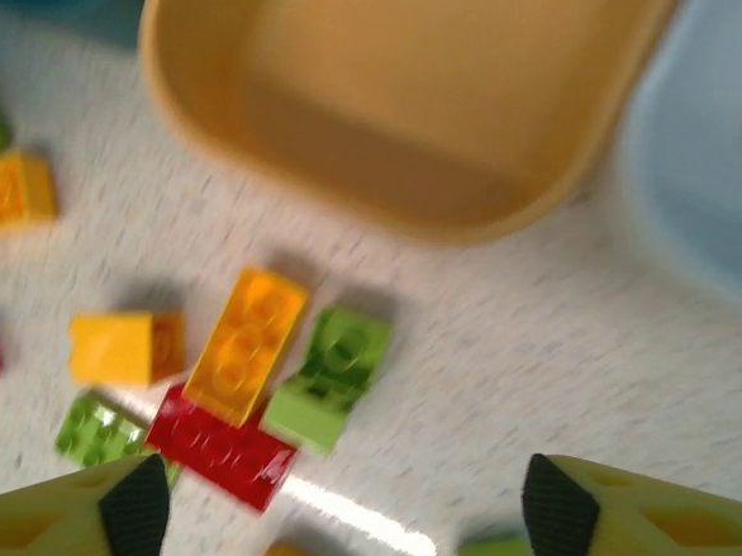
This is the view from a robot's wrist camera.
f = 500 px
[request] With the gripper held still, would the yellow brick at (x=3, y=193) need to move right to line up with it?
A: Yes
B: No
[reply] A
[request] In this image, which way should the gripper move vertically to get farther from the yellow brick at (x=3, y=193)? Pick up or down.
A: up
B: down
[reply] B
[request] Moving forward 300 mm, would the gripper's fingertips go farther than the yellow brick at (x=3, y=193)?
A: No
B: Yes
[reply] B
